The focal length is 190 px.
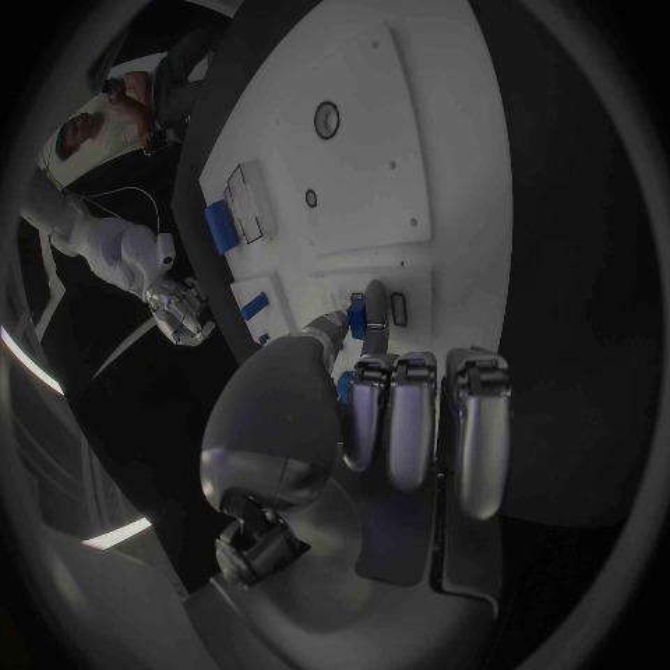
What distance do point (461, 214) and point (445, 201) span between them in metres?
0.01

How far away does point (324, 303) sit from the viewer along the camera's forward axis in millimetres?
191

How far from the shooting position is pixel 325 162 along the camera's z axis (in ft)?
0.38

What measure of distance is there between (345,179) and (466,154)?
0.08m

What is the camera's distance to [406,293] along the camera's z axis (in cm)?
13.1

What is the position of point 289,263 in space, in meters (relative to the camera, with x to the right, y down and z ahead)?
(-0.054, -0.066, 0.205)

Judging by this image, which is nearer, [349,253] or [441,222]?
[441,222]

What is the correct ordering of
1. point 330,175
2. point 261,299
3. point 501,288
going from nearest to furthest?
1. point 501,288
2. point 330,175
3. point 261,299

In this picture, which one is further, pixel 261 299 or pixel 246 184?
pixel 261 299

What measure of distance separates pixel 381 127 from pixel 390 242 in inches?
2.37

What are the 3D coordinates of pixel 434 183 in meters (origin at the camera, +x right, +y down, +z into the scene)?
(0.058, -0.073, 0.092)

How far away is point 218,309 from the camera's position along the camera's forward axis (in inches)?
19.63

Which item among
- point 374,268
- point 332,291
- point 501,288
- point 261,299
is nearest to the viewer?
point 501,288

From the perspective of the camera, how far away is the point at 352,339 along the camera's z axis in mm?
208

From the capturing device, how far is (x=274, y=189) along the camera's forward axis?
0.17 meters

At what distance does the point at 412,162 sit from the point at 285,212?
0.13 metres

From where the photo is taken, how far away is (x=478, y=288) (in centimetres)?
10.4

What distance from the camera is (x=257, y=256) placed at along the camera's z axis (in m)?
0.24

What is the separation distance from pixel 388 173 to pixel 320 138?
56mm

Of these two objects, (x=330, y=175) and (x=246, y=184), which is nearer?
(x=330, y=175)

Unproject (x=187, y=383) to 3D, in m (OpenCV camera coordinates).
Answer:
(-0.556, 0.141, 0.570)

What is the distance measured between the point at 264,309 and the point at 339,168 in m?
0.20

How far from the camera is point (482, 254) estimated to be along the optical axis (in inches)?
3.67
